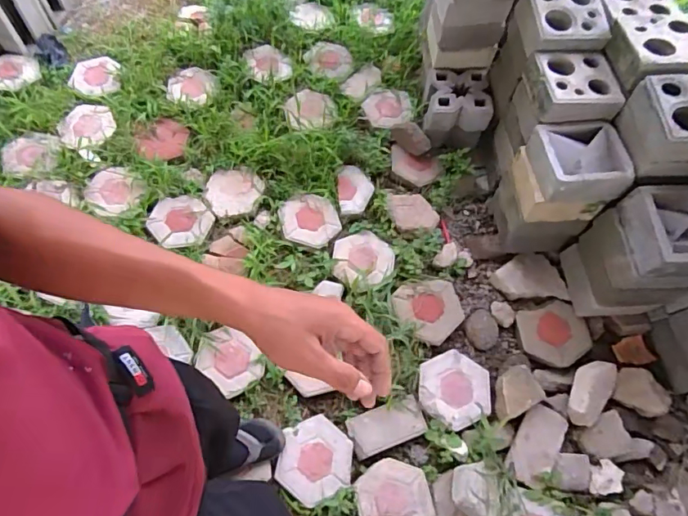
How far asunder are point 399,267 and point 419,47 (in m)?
0.891

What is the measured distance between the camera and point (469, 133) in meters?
1.692

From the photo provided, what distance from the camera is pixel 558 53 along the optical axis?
4.487 feet

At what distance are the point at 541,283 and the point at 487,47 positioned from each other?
806 millimetres

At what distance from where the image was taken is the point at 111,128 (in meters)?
1.620

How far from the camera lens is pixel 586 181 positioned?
49.31 inches

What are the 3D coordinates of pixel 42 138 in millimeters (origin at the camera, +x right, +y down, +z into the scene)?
(-1049, -416, 1569)

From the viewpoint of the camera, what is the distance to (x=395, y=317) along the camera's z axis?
1.470 meters

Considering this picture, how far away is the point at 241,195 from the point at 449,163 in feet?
2.408

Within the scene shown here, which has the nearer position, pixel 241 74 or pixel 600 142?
pixel 600 142

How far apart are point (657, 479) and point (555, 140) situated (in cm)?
94.7

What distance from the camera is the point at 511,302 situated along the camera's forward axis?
1.541 metres

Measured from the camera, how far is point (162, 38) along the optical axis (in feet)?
5.682

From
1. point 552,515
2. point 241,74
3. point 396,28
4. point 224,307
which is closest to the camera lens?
point 224,307

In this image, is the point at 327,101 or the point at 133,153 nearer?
the point at 133,153

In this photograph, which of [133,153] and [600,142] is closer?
[600,142]

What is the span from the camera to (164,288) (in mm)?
382

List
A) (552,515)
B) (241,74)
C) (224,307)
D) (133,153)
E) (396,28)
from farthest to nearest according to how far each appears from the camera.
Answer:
1. (396,28)
2. (241,74)
3. (133,153)
4. (552,515)
5. (224,307)

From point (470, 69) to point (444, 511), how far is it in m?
1.383

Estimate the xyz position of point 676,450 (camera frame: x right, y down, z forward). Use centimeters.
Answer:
(91.1, 52.5, 143.9)

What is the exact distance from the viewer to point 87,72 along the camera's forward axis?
5.526 feet

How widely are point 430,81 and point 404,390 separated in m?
1.044

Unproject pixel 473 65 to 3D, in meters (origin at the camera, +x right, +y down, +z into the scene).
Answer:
(0.451, -0.681, 1.678)
